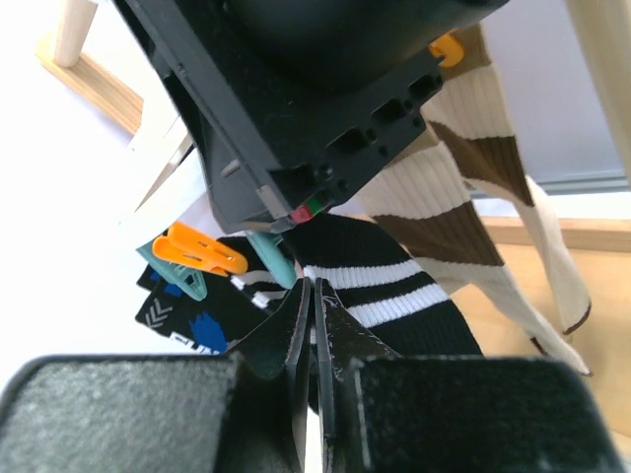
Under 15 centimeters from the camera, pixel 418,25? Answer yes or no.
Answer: yes
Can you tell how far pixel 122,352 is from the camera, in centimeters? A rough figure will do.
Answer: around 55 centimeters
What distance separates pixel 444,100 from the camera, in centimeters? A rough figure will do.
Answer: around 22 centimeters
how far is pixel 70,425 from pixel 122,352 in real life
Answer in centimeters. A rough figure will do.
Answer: around 60 centimeters
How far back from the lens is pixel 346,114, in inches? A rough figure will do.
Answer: around 3 inches
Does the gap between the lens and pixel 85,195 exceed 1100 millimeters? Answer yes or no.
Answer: no
